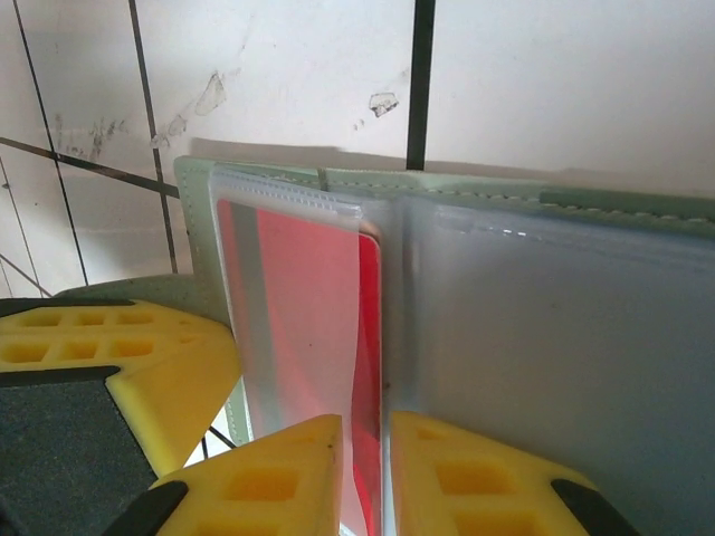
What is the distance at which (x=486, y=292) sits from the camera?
0.07 m

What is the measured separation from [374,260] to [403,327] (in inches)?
0.57

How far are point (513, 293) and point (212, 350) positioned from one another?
3.48 inches

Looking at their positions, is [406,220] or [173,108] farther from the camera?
[173,108]

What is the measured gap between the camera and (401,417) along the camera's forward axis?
8.5 cm

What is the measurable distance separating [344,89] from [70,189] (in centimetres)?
17.8

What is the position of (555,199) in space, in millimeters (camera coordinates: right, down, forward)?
(30, -11, 67)

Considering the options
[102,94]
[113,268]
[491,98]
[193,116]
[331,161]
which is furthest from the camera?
[113,268]

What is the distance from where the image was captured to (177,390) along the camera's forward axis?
0.11 meters

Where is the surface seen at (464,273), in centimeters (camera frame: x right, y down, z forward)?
(1.8, 0.0, 7.5)

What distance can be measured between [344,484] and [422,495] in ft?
0.20

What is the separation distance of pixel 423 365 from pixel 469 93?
1.97 inches

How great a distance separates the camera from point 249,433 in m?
0.15

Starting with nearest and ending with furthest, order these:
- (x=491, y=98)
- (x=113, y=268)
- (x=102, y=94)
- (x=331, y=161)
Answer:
(x=491, y=98) < (x=331, y=161) < (x=102, y=94) < (x=113, y=268)

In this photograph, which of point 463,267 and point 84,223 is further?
point 84,223

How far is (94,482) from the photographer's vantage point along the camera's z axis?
106 mm

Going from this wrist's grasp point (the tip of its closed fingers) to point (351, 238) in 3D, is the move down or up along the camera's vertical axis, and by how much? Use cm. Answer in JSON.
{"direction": "up", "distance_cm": 4.1}

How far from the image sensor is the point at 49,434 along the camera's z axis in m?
0.10

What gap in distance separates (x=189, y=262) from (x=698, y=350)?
0.14 metres

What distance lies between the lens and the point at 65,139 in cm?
19.1

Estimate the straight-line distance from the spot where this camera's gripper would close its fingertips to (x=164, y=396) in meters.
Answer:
0.05

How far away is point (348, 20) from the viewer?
8.2cm

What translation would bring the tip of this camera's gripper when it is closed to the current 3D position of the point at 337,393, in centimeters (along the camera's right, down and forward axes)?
(-0.7, -0.6, 1.2)

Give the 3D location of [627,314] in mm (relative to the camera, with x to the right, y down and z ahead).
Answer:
(38, 6, 61)

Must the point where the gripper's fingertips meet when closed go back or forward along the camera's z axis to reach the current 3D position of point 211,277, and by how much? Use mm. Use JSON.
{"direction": "forward", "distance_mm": 41}

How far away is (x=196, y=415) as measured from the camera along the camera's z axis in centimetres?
12.0

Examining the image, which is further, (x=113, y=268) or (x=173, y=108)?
(x=113, y=268)
